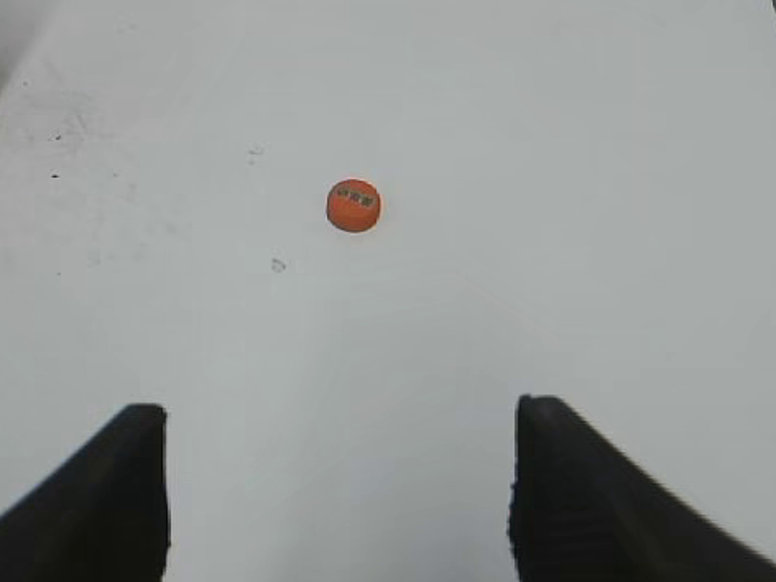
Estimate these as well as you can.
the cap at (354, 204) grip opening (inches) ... 1
